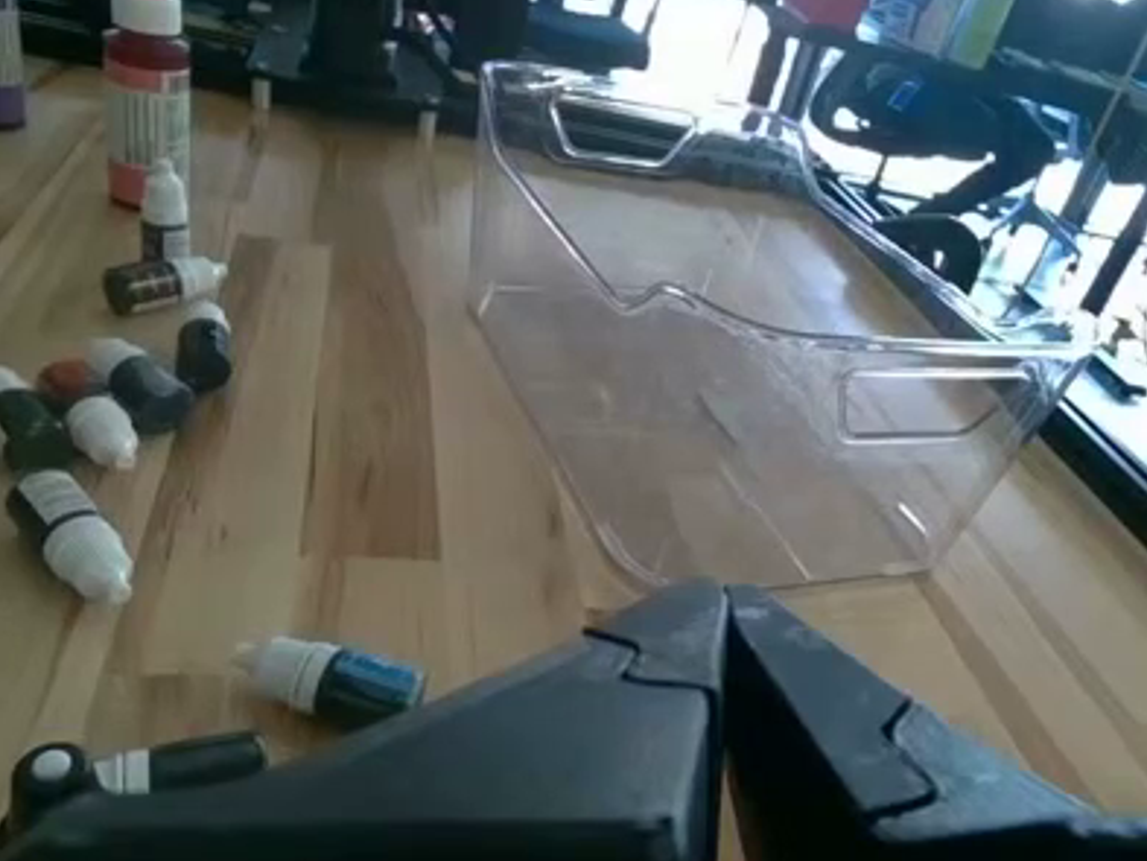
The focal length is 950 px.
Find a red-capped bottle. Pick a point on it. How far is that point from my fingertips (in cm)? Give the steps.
Where the fingertips would meet: at (731, 615), depth ≈ 10.9 cm
Red-capped bottle: at (144, 45), depth ≈ 41.3 cm
Forward = object depth − fingertip depth = 41.3 − 10.9 = 30.4 cm
Right of the fingertips ≈ -22.9 cm
Down from the fingertips ≈ -19.9 cm
Total distance = √(forward² + right² + down²) = √(30.4² + (-22.9)² + (-19.9)²) = 42.9 cm
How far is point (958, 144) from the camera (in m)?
2.91
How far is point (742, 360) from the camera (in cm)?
27.9
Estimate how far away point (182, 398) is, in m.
0.32
